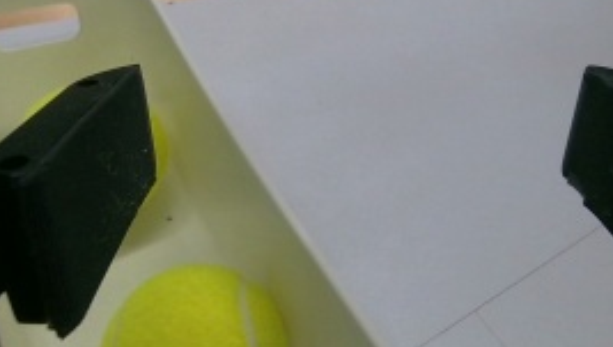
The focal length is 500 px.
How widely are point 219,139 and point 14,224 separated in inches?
5.02

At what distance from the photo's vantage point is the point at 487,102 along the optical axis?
363 mm

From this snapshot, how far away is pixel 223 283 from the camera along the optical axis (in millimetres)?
186

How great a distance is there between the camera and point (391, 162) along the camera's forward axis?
0.313 metres

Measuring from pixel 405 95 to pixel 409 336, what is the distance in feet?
0.575

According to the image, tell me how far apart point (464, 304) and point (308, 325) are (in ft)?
0.379

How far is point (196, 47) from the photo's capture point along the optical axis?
355mm

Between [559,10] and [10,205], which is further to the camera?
[559,10]

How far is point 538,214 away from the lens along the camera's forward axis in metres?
0.304

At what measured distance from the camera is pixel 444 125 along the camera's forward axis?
0.341 metres

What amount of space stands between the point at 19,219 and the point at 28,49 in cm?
22.5

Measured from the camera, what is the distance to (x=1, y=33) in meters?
0.336

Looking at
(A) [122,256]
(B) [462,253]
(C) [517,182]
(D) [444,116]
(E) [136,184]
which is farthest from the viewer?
(D) [444,116]

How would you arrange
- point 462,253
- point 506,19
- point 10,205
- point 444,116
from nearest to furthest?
point 10,205, point 462,253, point 444,116, point 506,19

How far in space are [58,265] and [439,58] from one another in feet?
1.184

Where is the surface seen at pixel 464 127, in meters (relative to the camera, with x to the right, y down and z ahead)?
(0.111, -0.032, 0.342)

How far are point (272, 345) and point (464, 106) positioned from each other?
0.242 metres

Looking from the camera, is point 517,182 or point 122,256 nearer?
point 122,256

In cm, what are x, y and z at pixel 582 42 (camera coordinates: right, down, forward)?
(25.4, -12.0, 43.9)

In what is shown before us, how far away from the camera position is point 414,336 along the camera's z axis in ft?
0.802

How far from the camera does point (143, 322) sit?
0.577ft

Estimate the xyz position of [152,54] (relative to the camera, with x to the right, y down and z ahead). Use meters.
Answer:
(-0.074, -0.058, 0.241)
